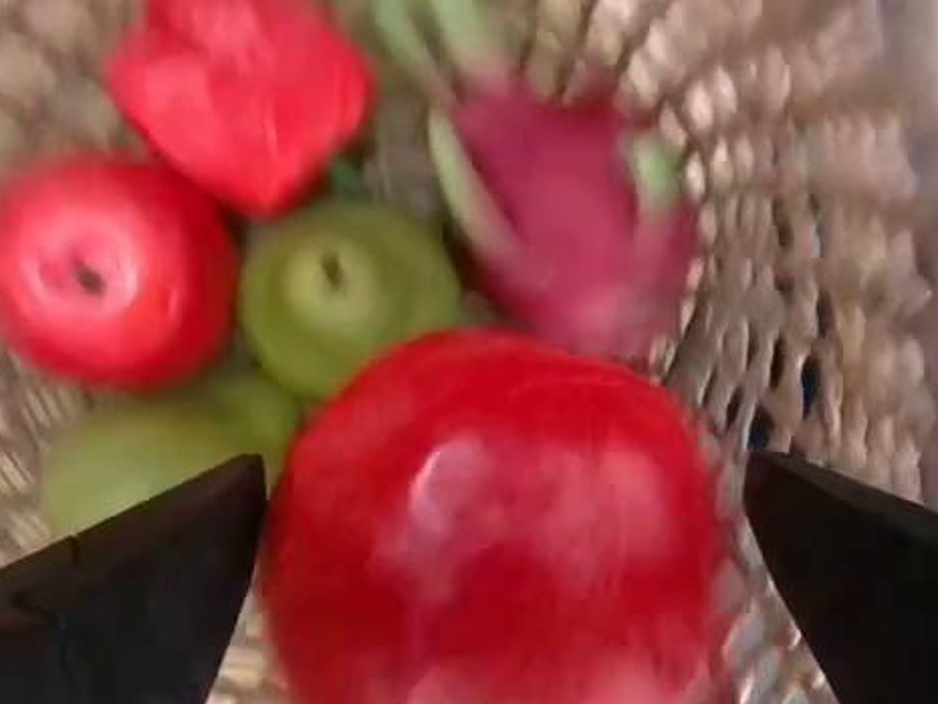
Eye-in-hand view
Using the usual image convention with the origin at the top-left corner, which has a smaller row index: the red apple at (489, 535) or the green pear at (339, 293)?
the green pear
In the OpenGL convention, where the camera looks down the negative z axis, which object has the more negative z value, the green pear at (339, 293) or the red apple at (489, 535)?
the green pear
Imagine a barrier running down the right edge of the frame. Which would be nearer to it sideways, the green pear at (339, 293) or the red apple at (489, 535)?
the red apple
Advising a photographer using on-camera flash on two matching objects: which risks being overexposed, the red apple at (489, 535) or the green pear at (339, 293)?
the red apple
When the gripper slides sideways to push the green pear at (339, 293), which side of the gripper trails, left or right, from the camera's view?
right
